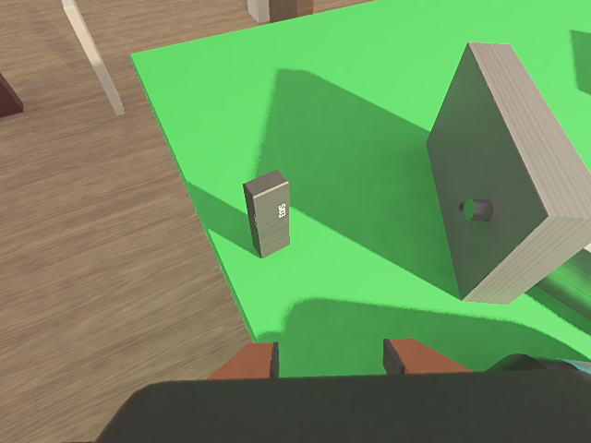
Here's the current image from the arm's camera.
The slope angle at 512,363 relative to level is 71 degrees.
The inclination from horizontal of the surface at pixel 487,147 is 90 degrees.
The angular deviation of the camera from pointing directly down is 37 degrees.
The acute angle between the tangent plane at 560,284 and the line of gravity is 0 degrees.
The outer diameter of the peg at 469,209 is 0.012 meters.
